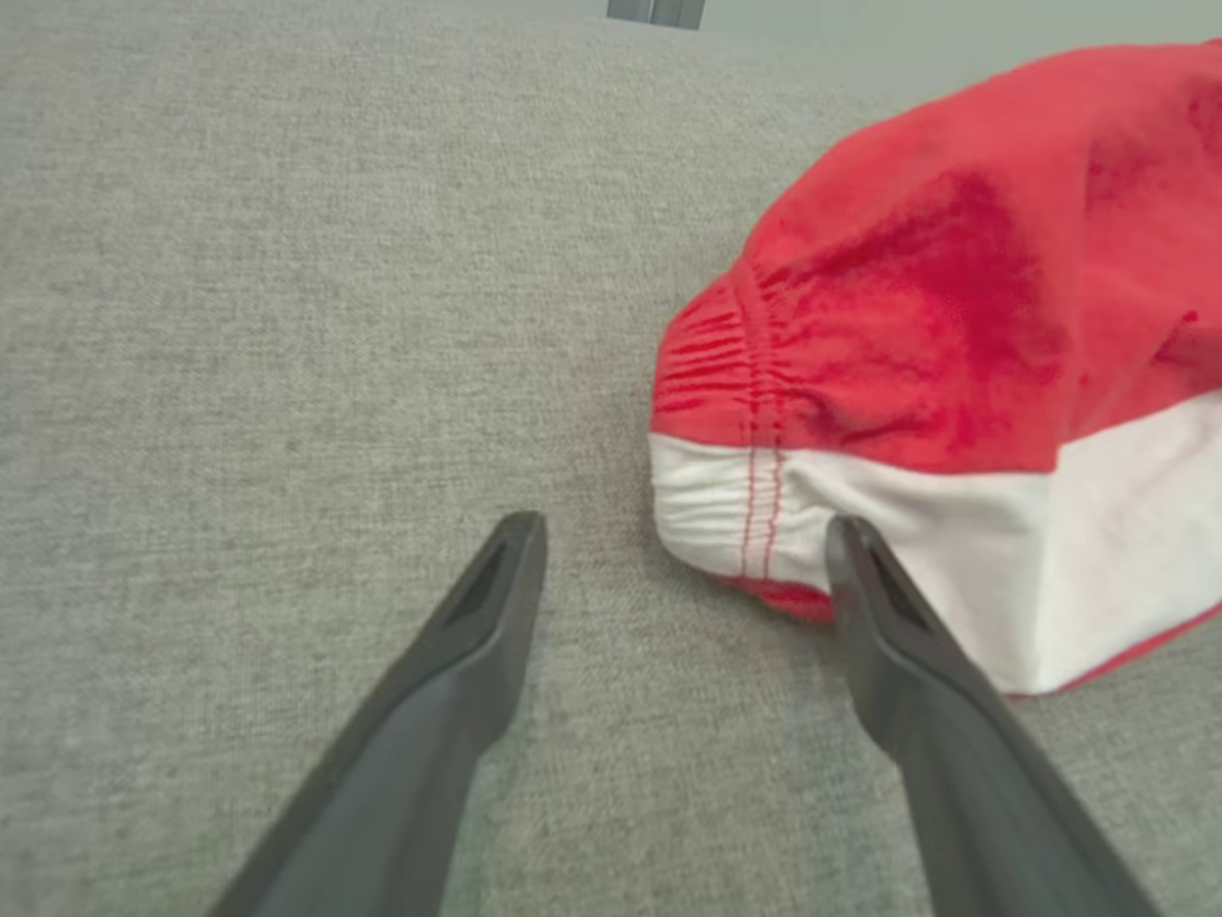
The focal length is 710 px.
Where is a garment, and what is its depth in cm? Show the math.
Position in the image: (1124, 328)
Opposite edges: (1013, 71), (1182, 628)
Span in the image = sqrt((1182 - 1013)^2 + (628 - 71)^2) = 582 px
Actual span ≈ 9.9 cm
Depth = focal length * actual span / span in the image = 710 * 9.9 / 582 = 12.1 cm
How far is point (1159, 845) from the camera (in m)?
0.114
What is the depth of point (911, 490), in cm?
10.4
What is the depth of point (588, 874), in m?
0.094
